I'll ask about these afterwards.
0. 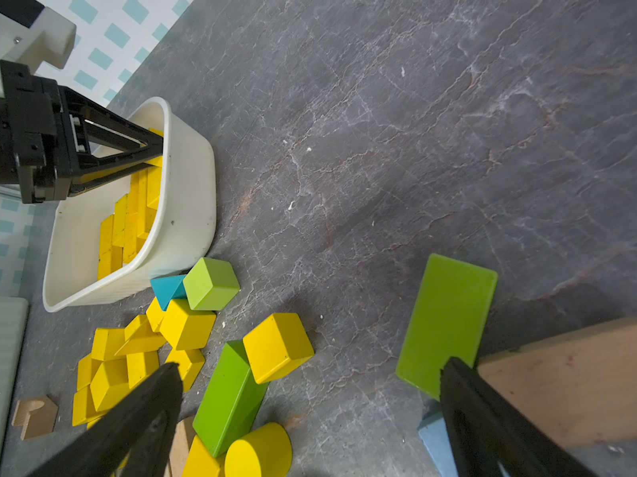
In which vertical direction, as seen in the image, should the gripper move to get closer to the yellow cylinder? down
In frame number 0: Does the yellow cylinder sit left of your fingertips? Yep.
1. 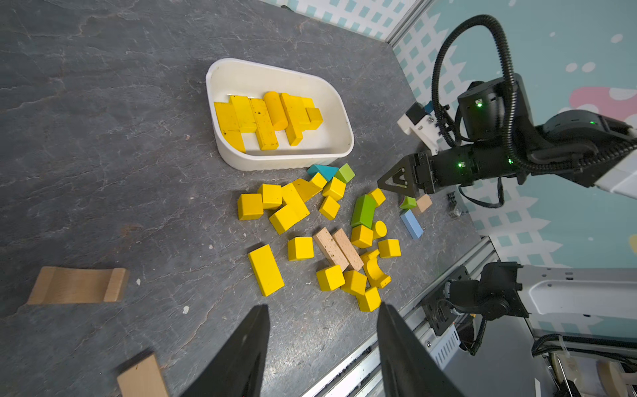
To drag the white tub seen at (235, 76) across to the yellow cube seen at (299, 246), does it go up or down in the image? down
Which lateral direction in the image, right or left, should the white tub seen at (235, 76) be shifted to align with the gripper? right
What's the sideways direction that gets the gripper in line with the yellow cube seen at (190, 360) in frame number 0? left
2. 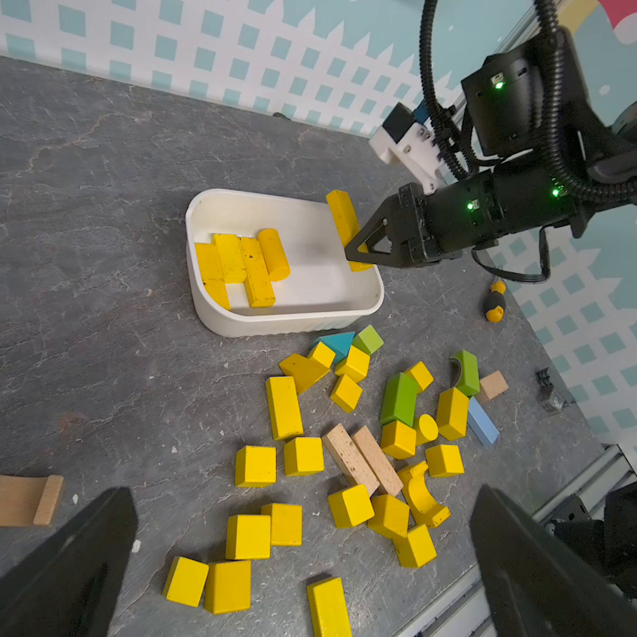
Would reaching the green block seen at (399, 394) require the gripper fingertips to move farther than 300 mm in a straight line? Yep.
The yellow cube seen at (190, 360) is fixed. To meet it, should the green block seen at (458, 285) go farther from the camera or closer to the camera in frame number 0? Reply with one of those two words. farther
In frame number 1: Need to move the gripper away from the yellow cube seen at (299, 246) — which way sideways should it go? right
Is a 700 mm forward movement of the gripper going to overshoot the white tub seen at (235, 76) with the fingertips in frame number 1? Yep.
